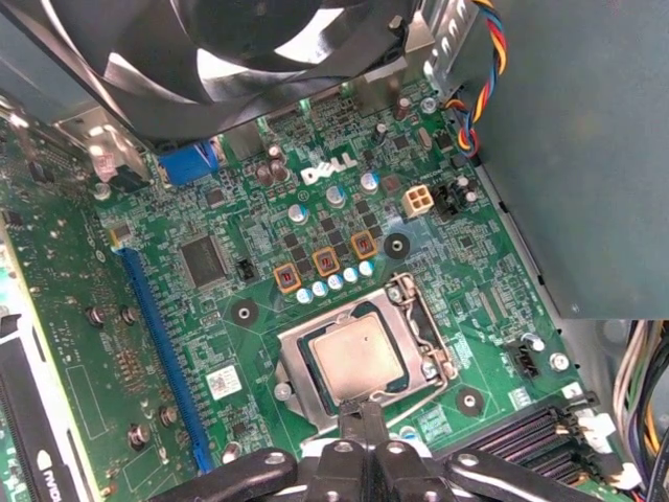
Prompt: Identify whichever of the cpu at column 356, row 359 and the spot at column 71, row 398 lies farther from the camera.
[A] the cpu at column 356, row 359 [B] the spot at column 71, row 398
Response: A

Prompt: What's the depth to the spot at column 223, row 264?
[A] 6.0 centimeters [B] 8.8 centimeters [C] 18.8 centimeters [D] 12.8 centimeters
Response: C

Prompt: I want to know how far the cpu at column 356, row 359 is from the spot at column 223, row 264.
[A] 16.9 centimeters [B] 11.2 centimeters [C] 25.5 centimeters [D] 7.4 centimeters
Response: D

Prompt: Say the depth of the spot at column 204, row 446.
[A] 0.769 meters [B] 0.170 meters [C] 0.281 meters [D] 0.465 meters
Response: B

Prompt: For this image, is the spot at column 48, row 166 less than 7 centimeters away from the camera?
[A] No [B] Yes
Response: A

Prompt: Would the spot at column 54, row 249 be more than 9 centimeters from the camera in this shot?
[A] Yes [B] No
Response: A

